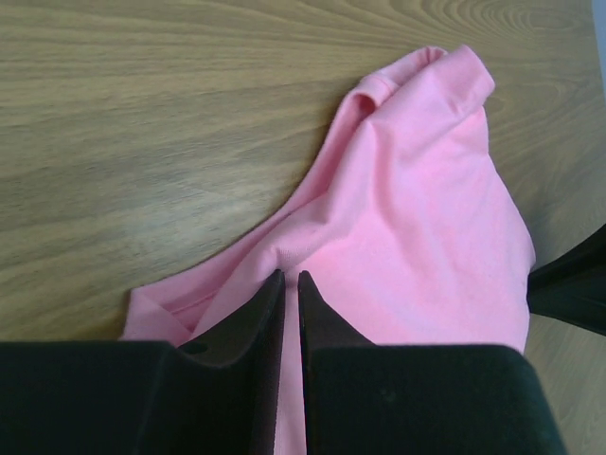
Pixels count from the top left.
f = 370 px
Which of the point at (213, 281) and the point at (300, 140) is the camera farther from? the point at (300, 140)
depth from camera for the point at (568, 149) Somewhere near 43.0cm.
Q: distance between the point at (301, 227) and the point at (300, 140)? Around 4.5cm.
what depth is the point at (301, 227) at The depth is 16.2cm.
